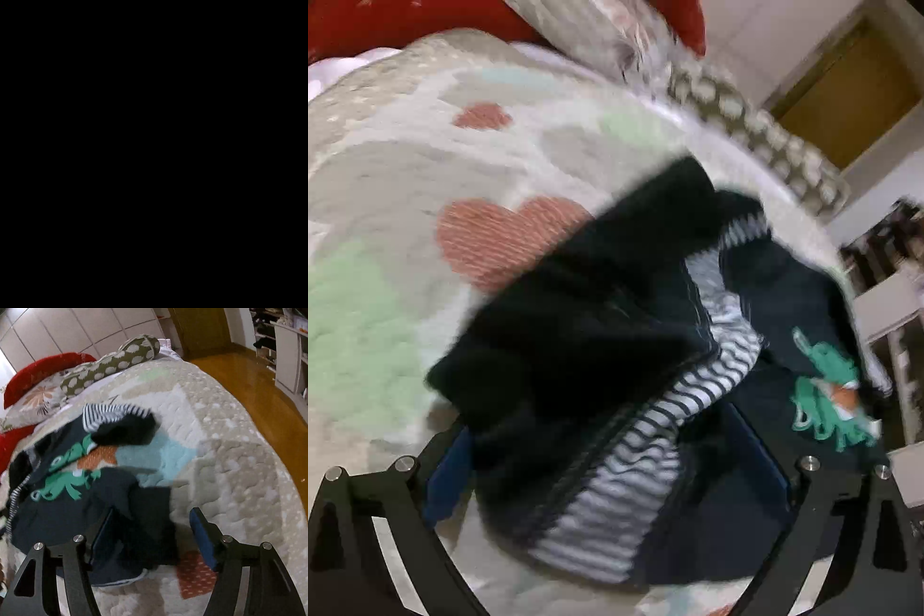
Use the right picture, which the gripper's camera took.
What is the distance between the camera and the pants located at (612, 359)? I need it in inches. The depth is 4.2 inches.
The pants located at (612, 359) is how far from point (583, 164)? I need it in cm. Just about 15.7 centimeters.
